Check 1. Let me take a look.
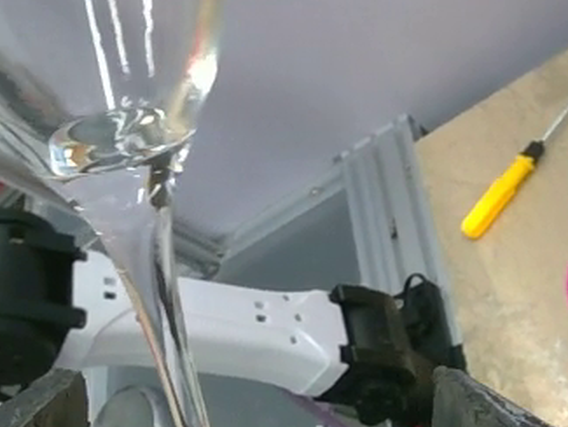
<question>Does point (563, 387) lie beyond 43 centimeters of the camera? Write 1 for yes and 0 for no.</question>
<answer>1</answer>
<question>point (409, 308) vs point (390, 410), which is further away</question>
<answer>point (409, 308)</answer>
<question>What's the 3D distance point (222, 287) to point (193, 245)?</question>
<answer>about 41.1 centimeters</answer>
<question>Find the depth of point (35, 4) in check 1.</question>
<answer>about 10.3 centimeters</answer>
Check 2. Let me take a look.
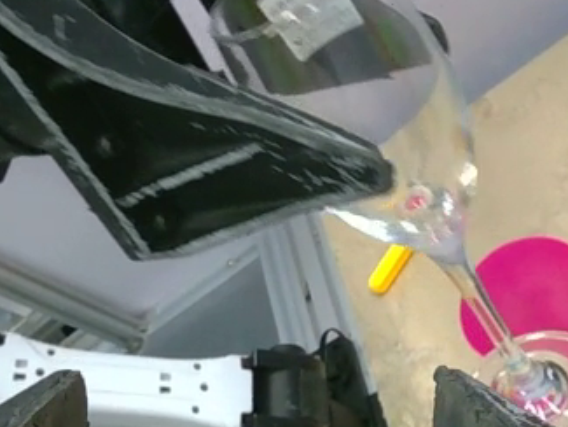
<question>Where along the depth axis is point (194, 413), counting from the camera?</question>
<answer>about 55.2 centimeters</answer>
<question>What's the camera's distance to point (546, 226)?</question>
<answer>about 65.0 centimeters</answer>
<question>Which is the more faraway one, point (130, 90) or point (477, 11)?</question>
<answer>point (477, 11)</answer>
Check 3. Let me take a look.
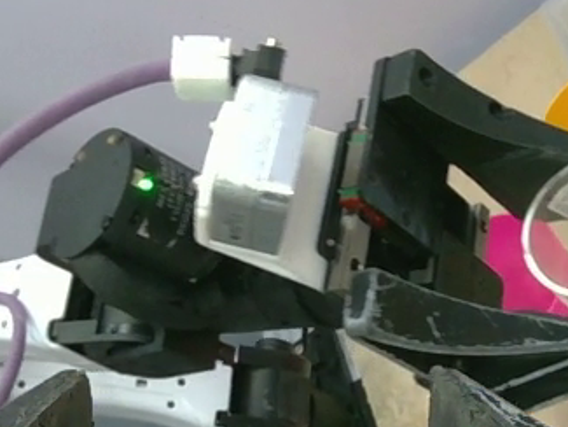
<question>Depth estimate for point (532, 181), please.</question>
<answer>about 29.6 centimeters</answer>
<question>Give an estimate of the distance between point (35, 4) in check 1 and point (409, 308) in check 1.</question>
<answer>about 61.1 centimeters</answer>
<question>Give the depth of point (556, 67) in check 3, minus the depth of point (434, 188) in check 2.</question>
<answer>44.8 centimeters</answer>
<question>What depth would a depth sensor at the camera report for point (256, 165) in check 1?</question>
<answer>about 84.0 centimeters</answer>
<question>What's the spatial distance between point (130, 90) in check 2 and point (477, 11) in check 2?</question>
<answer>about 59.2 centimeters</answer>
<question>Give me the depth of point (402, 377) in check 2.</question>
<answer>about 67.1 centimeters</answer>
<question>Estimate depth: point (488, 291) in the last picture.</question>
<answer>about 31.2 centimeters</answer>
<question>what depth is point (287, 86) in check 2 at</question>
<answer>about 21.4 centimeters</answer>
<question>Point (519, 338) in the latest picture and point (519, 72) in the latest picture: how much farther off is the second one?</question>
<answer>about 45.4 centimeters</answer>
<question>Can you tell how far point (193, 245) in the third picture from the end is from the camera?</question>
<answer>about 92.1 centimeters</answer>
